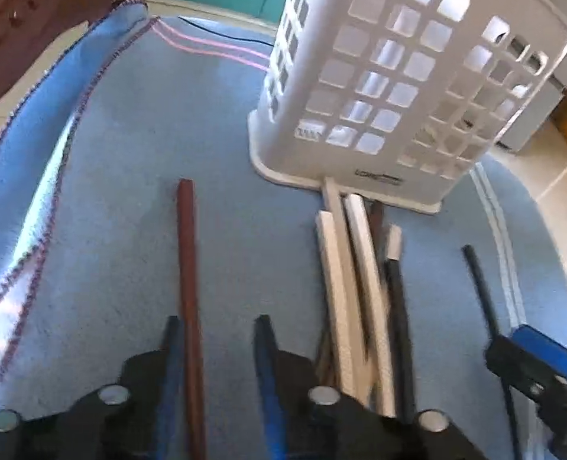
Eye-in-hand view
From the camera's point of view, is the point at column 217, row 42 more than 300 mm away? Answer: no
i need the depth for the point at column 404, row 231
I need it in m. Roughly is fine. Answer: 0.21
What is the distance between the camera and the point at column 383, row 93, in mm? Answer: 158
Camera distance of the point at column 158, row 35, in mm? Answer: 215
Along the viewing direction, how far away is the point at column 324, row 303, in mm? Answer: 164
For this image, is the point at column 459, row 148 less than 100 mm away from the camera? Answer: no
